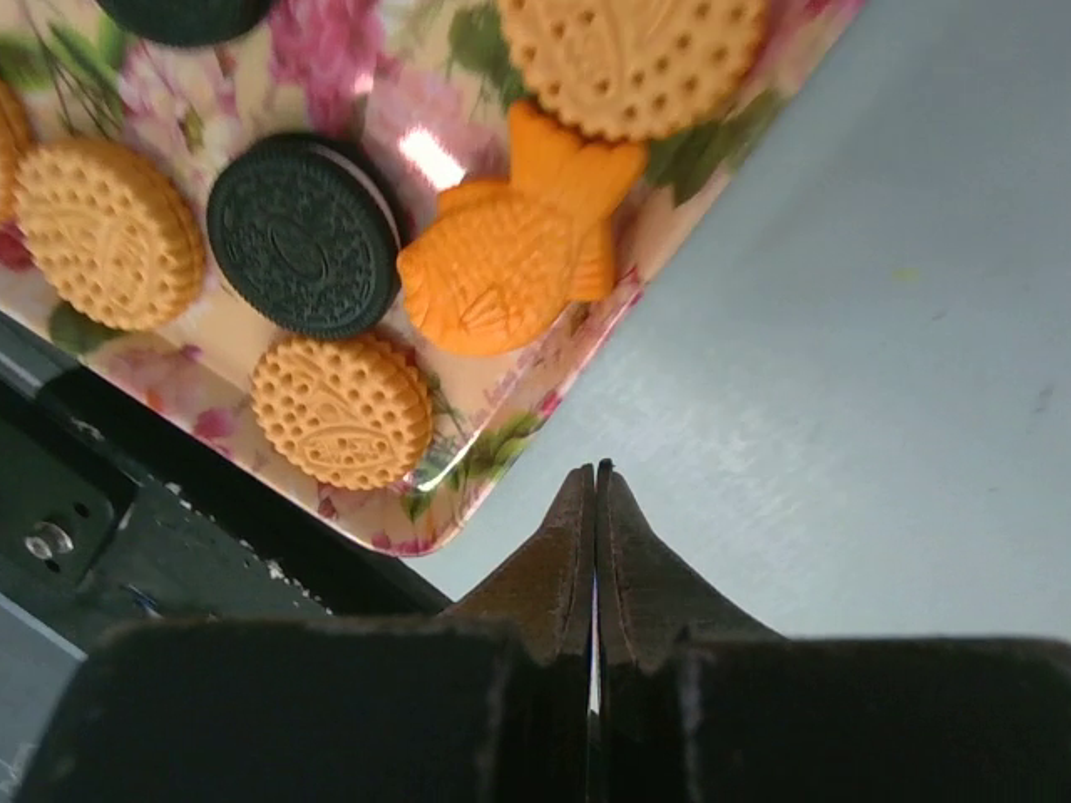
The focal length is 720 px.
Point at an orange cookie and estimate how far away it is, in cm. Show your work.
Position in the image: (511, 258)
Opposite edges: (475, 355), (559, 126)
Apparent span = √((559 - 475)² + (355 - 126)²) = 244 px
True span ≈ 5.4 cm
Depth = focal length × true span / apparent span = 720 × 5.4 / 244 = 15.9 cm
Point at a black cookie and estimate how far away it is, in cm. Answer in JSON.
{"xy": [303, 226], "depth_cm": 16.9}
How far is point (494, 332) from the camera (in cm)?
16.5
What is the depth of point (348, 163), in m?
0.165
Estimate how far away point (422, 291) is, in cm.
16.8
